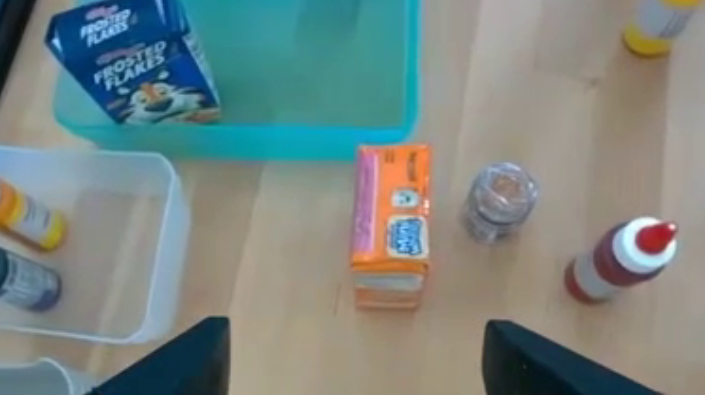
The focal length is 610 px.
Of the small jar and the orange carton at [392, 229], the object located farther from the end-effector's fingertips is the small jar.
For the red bottle to line up with the gripper, a person would need to move it in this view to the left.
